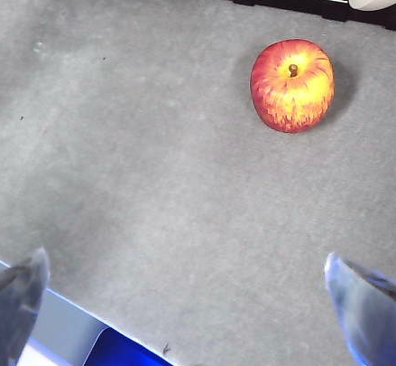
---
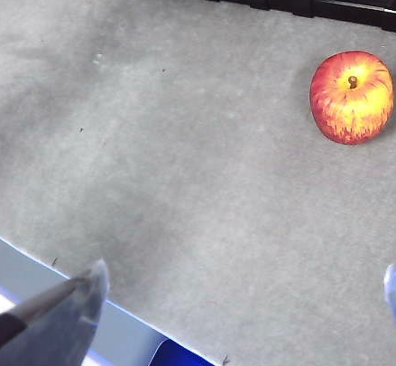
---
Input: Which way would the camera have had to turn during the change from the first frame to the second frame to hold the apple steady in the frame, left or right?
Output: right
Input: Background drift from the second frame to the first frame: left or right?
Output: left
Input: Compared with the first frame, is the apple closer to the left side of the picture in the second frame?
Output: no
